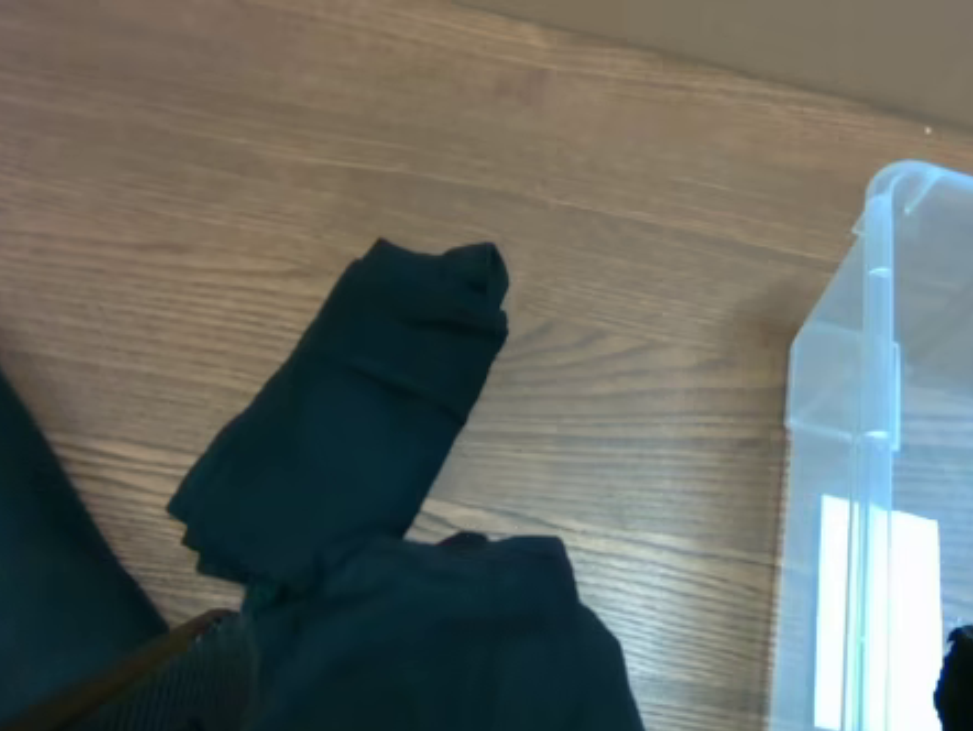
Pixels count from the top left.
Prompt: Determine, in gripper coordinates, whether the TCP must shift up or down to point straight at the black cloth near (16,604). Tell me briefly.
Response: Move down.

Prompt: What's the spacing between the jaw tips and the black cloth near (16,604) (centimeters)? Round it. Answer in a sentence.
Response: The distance from the fingertips to the black cloth near (16,604) is 30 centimetres.

